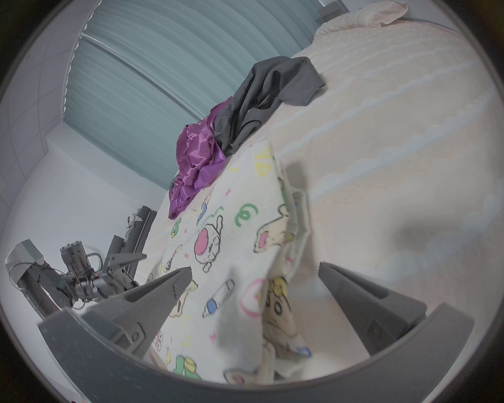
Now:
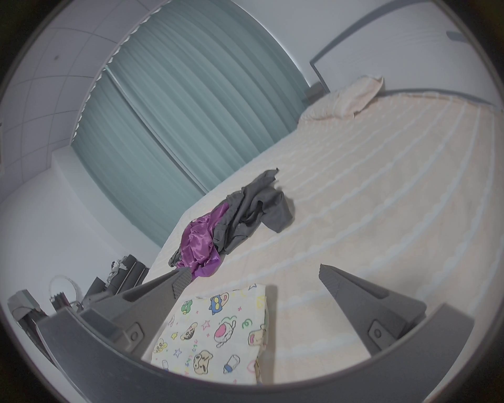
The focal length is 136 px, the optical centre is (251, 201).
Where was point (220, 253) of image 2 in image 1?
[225, 152]
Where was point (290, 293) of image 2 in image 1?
[351, 157]
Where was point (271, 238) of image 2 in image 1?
[296, 112]
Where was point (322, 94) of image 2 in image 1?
[339, 13]
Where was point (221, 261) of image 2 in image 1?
[227, 163]
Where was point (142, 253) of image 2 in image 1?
[154, 201]
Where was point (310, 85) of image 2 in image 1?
[325, 5]
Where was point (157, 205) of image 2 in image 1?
[162, 149]
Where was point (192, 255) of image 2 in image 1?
[190, 162]
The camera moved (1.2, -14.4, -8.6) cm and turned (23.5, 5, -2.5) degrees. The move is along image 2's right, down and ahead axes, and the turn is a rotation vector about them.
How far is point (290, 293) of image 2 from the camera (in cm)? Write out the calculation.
Match in image 1: (351, 157)
Lens distortion: too large to triangulate
Estimated depth ≈ 19.5 cm
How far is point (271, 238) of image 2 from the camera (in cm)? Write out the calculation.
Match in image 1: (296, 112)
Lens distortion: too large to triangulate
Estimated depth ≈ 32.6 cm
